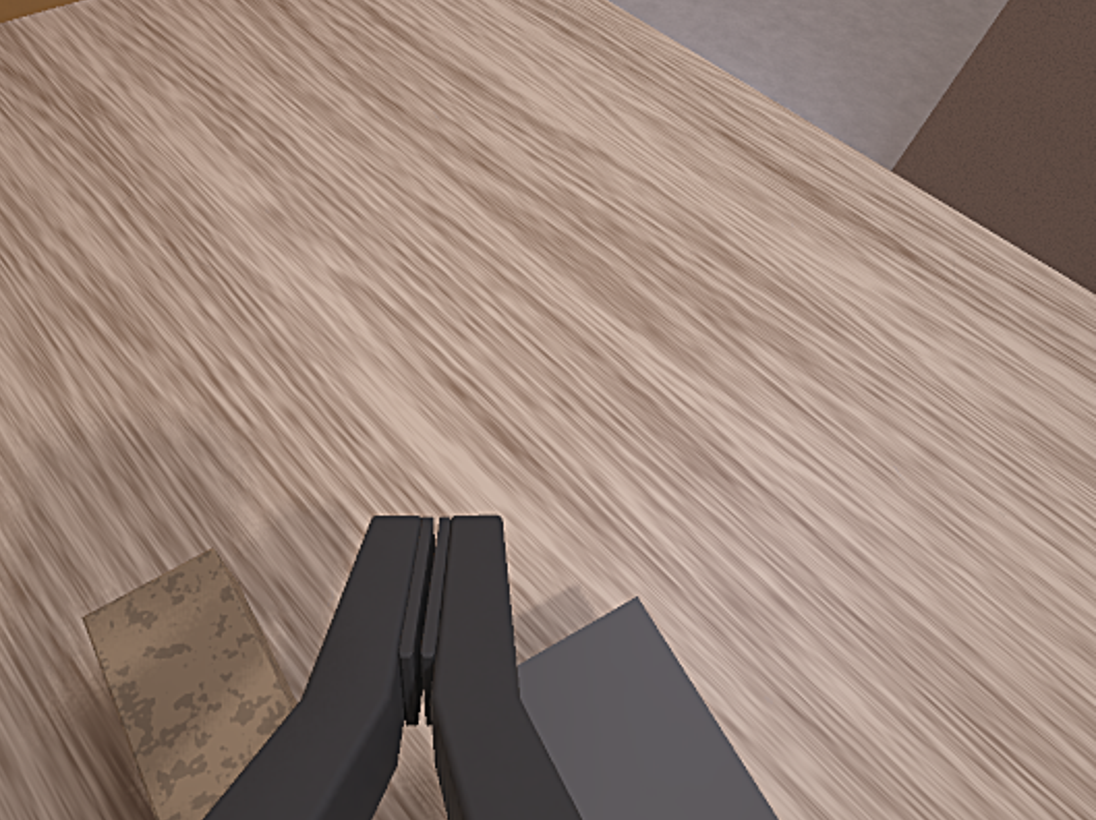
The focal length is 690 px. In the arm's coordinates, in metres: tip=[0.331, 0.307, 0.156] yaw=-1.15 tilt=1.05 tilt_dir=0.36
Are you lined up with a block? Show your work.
Block: at (670, 796)
Where the gripper would land if it went straight down: (431, 702)
Gap right in the image ≈ 0.057 m
Gap up in the image ≈ -0.025 m
Image right, in the arm's axes = (cos(yaw), sin(yaw)) = (cos(-1.15), sin(-1.15)) = (0.408, -0.913)
Image up, in the arm's axes = (-sin(yaw), cos(yaw)) = (0.913, 0.408)
Move = gap right × image right + gap up × image up = 0.057 × (0.408, -0.913) + (-0.025) × (0.913, 0.408) = (0.000, -0.062) m
Target = tip + move = (0.331, 0.307) + (0.000, -0.062) = (0.331, 0.245) m
Distance to move = √(0.000² + (-0.062)²) = 0.062 m
Lined up (within 0.02 m)? 0.062 ≥ 0.02, so no
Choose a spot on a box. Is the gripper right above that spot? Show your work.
Box: at (189, 686)
Where the gripper would land if it went straight down: (431, 702)
Gap right in the image ≈ -0.059 m
Gap up in the image ≈ -0.002 m
Image right, in the arm's axes = (cos(yaw), sin(yaw)) = (cos(-1.15), sin(-1.15)) = (0.408, -0.913)
Image up, in the arm's axes = (-sin(yaw), cos(yaw)) = (0.913, 0.408)
Move = gap right × image right + gap up × image up = -0.059 × (0.408, -0.913) + (-0.002) × (0.913, 0.408) = (-0.026, 0.053) m
Target = tip + move = (0.331, 0.307) + (-0.026, 0.053) = (0.305, 0.360) m
Distance to move = √((-0.026)² + 0.053²) = 0.059 m
Lined up (within 0.02 m)? 0.059 ≥ 0.02, so no
